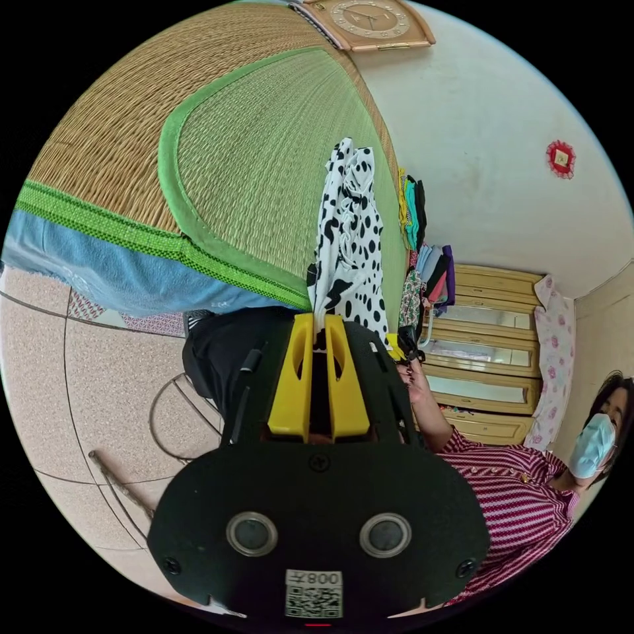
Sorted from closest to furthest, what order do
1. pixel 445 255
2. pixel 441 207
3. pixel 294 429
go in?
pixel 294 429 → pixel 441 207 → pixel 445 255

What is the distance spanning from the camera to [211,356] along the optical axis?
0.873 ft

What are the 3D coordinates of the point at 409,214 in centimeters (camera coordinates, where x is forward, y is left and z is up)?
(93.7, -53.7, 65.1)

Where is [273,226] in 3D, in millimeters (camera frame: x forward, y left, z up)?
(191, 53, 110)

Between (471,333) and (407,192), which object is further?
(471,333)

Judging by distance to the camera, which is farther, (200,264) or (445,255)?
(445,255)

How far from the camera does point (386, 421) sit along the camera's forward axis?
2.47 inches

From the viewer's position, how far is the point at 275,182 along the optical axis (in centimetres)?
18.3

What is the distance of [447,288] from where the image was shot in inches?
62.13

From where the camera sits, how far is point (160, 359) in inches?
22.55

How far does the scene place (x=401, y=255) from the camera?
1.073 meters

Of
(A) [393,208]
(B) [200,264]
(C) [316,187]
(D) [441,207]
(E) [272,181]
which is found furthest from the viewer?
(D) [441,207]

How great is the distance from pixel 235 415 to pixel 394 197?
1.137 meters

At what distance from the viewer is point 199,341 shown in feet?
0.924

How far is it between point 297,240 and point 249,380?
20.0 centimetres

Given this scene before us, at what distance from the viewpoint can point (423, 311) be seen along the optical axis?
1434mm

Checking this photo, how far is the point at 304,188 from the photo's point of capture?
0.230m

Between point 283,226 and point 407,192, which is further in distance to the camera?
point 407,192

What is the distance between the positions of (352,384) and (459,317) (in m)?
2.366

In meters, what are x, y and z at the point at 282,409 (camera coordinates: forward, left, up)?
(0.067, 0.015, -0.034)

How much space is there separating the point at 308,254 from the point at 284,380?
0.698 feet

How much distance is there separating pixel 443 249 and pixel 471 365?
1.315 metres

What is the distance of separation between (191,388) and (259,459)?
906mm
